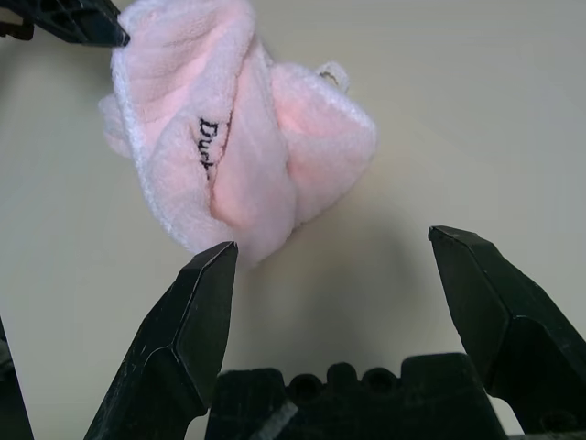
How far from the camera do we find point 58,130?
26.3 cm

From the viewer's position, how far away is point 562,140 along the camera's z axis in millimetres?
215

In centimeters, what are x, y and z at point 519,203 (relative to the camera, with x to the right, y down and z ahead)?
(12.8, -0.9, 19.7)

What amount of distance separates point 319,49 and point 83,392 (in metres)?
0.269

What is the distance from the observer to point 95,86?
0.284 m

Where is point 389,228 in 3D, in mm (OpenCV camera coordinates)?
(55, 5, 197)

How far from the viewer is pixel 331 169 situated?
19.2 centimetres

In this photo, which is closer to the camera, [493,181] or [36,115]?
[493,181]

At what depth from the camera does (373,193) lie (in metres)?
0.209

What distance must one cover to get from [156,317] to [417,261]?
0.465 ft

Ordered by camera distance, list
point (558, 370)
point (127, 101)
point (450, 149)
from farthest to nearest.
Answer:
point (450, 149) > point (127, 101) > point (558, 370)

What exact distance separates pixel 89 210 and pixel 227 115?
0.117m

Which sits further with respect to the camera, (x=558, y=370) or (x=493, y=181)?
(x=493, y=181)

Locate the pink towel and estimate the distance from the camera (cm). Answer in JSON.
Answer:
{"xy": [239, 137], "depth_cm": 17.6}

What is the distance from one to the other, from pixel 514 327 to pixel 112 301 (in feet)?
0.607

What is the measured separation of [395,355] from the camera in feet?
0.540

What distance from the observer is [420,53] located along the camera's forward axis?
26.5 centimetres

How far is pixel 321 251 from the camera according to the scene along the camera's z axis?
7.60 inches
